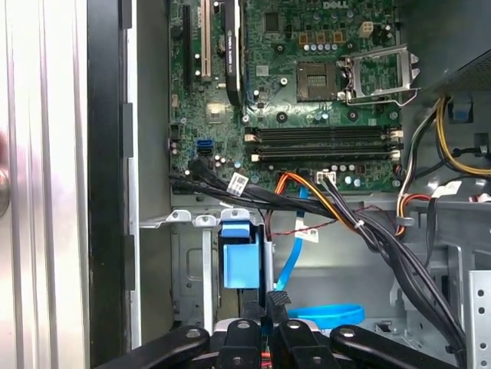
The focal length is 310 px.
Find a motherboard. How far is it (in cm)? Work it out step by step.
Position in the image: (308, 91)
Opposite edges: (171, 96), (387, 96)
Apparent size = 387 − 171 = 216 px
Real size ≈ 23.0 cm
Distance = focal length × real size / apparent size = 310 × 23.0 / 216 = 33.0 cm
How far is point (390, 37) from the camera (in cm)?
32.3
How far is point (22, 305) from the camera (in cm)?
35.6
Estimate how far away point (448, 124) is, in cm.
33.4
